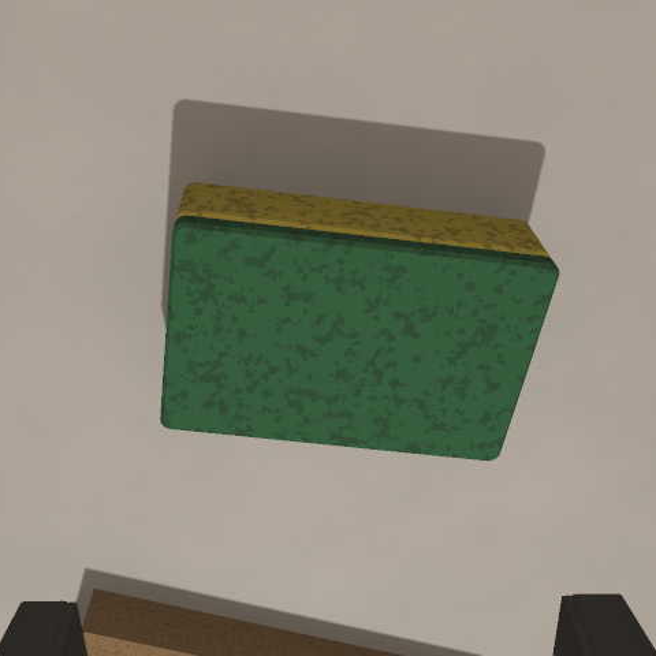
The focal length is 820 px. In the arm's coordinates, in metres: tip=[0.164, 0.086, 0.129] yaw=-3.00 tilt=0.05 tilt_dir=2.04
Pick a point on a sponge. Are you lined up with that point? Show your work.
Sponge: pixel (350, 321)
Where the gripper would land: (300, 314)
Gap right in the image ≈ 0.012 m
Gap up in the image ≈ -0.003 m
Image right, in the arm's axes = (cos(yaw), sin(yaw)) = (cos(-3.00), sin(-3.00)) = (-0.990, -0.141)
Image up, in the arm's axes = (-sin(yaw), cos(yaw)) = (0.141, -0.990)
Move = gap right × image right + gap up × image up = 0.012 × (-0.990, -0.141) + (-0.003) × (0.141, -0.990) = (-0.012, 0.001) m
Target = tip + move = (0.164, 0.086) + (-0.012, 0.001) = (0.152, 0.087) m
Distance to move = √((-0.012)² + 0.001²) = 0.012 m
Lined up (within 0.02 m)? 0.012 < 0.02, so yes
